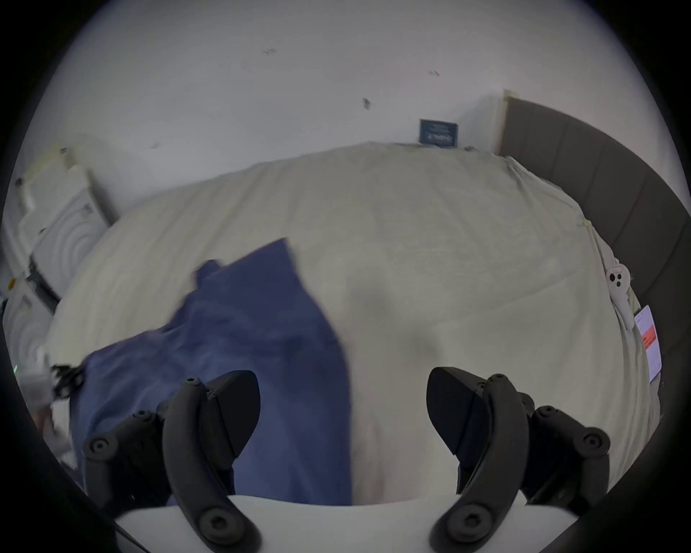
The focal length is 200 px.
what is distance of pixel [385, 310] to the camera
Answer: Approx. 203mm.
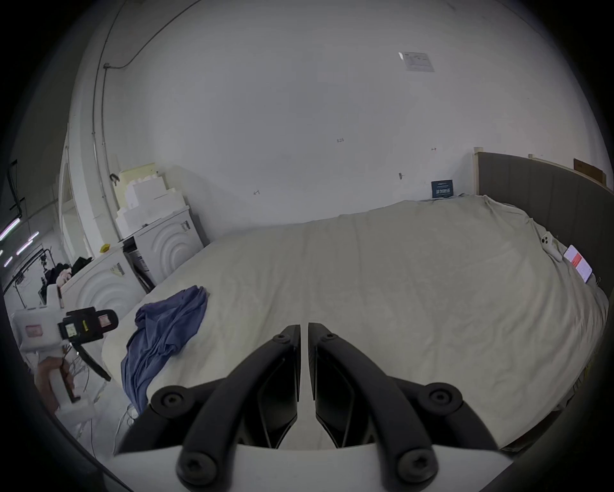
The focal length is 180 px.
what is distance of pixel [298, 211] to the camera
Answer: Approx. 1247mm.
